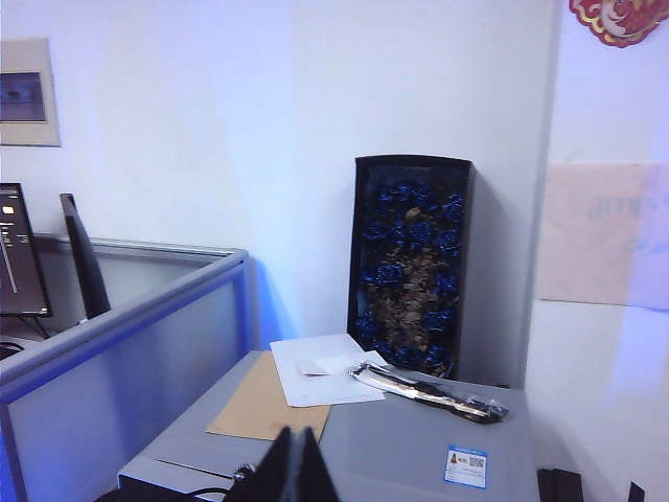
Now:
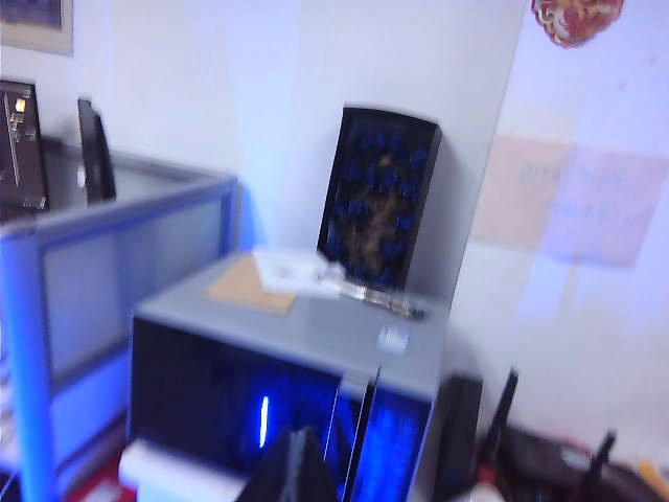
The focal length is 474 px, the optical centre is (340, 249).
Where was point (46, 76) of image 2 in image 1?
[35, 171]
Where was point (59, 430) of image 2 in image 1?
out of view
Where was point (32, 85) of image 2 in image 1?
[18, 184]
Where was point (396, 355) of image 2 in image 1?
[475, 485]
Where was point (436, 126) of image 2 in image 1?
[469, 163]
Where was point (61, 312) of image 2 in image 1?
[42, 466]
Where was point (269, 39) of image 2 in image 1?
[263, 97]
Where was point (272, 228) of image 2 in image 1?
[293, 304]
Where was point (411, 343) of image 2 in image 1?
[491, 462]
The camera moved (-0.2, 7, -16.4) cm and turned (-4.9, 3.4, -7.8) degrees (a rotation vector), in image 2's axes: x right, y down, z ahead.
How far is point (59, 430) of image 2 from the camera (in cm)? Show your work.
Match in image 1: out of view, so can't triangulate
Depth by eye ≈ 83.6 cm
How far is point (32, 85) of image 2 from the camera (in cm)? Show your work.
Match in image 1: (18, 184)
Lens distortion: small
Corrected for the turn = (18, 184) rotated by (4.9, -3.4, 7.8) degrees = (-16, 90)
Shift in x = -16 - 32 = -48 px
Pixels from centre = -16 - 340 = -356 px
Depth = (focal length × move right - pixels from centre × move ahead) / shift = (474 × (-0.2) - (-356) × (-16.4)) / (-48) = (-94.8 - 5838.4) / (-48) = -5933.2 / (-48) = 123.6 cm
